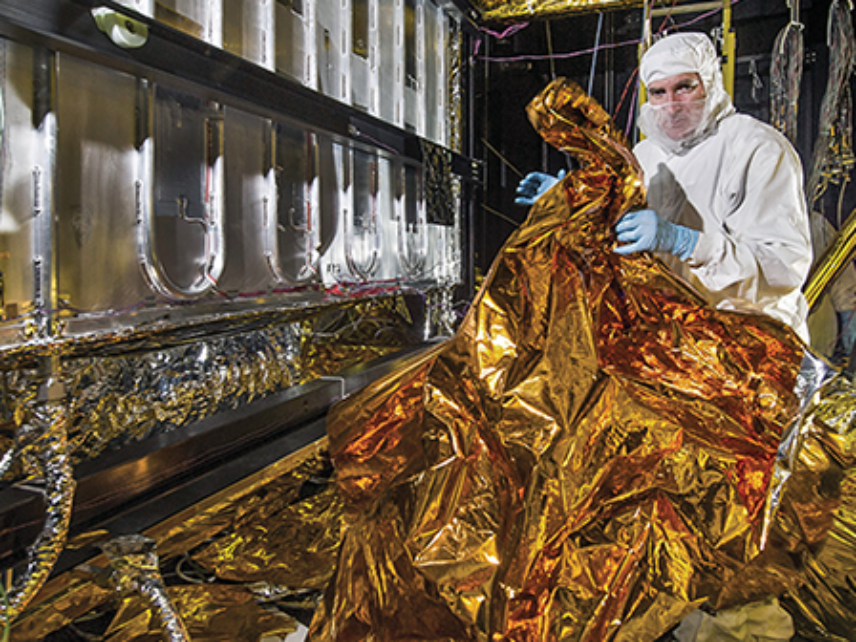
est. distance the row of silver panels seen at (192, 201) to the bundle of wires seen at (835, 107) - 2.02 metres
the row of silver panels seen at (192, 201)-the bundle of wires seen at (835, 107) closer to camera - the row of silver panels
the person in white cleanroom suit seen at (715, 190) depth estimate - 1.71 metres
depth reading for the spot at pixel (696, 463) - 1.07 metres
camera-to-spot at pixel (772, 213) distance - 1.60 metres
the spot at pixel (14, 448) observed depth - 1.02 metres
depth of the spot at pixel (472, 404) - 1.08 metres
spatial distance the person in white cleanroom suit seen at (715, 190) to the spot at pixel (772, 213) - 0.16 metres
